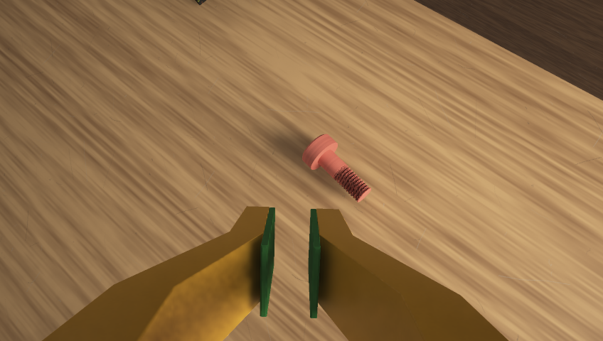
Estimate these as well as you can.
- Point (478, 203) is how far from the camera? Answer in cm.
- 30.1 cm
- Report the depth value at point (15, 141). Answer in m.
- 0.375 m
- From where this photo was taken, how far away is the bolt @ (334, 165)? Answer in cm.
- 30.2 cm
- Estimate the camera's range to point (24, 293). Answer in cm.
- 32.7 cm
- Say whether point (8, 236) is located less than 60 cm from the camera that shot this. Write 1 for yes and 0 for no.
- 1
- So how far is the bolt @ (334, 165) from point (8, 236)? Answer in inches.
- 11.9 in
